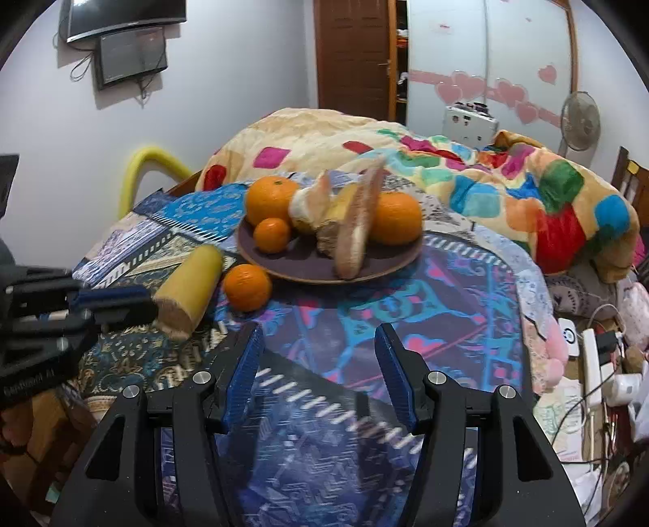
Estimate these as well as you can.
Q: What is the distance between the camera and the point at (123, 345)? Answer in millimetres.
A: roughly 161 mm
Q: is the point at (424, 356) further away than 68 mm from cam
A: yes
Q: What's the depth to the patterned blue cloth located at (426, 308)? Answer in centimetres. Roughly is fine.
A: roughly 19 cm
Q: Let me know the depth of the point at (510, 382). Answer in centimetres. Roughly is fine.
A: roughly 13 cm
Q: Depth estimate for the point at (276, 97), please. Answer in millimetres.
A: roughly 1860 mm
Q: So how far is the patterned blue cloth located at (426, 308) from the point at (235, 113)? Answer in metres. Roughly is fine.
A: roughly 1.88 m
